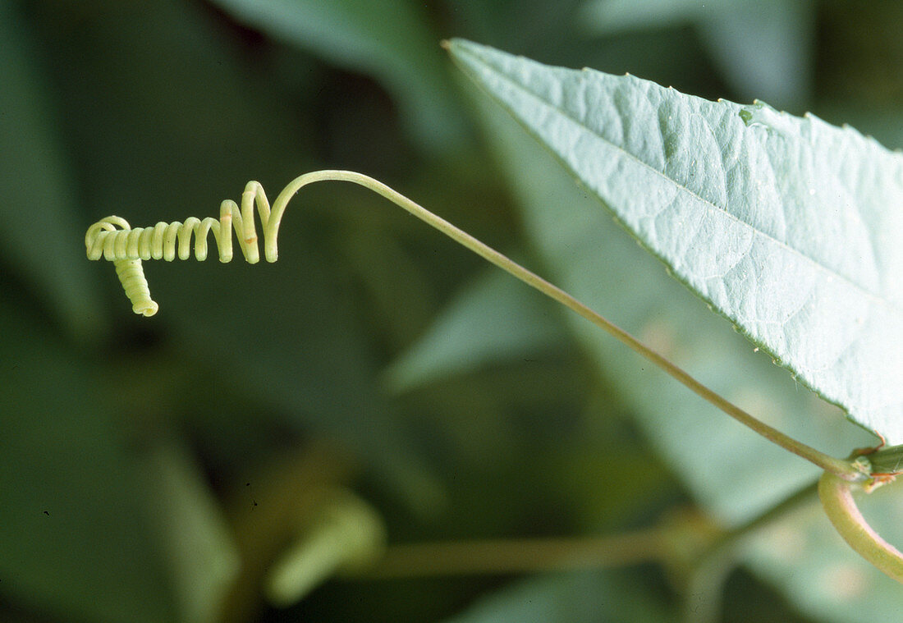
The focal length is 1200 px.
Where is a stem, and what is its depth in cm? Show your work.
Location: (568, 301)
Edges: (301, 175), (861, 478)
Size in the image = sqrt((861 - 301)^2 + (478 - 175)^2) = 637 px
Real size: about 6.5 cm
Distance = focal length * real size / size in the image = 1200 * 6.5 / 637 = 12.2 cm
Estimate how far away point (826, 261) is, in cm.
12.2
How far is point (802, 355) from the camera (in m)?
0.118
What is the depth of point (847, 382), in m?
0.119
